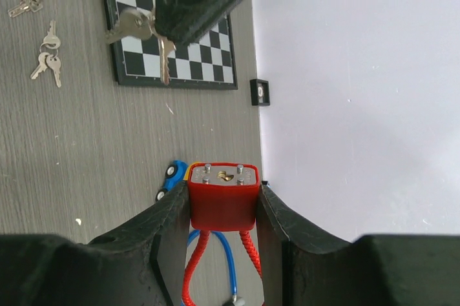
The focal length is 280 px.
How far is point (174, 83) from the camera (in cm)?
49.9
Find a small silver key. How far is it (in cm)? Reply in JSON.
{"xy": [53, 61], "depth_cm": 35.2}
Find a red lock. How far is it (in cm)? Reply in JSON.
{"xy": [222, 182], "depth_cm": 12.9}
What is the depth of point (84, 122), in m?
0.39
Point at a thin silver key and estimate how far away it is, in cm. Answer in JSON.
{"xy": [51, 40], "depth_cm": 34.8}
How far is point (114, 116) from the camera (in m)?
0.42
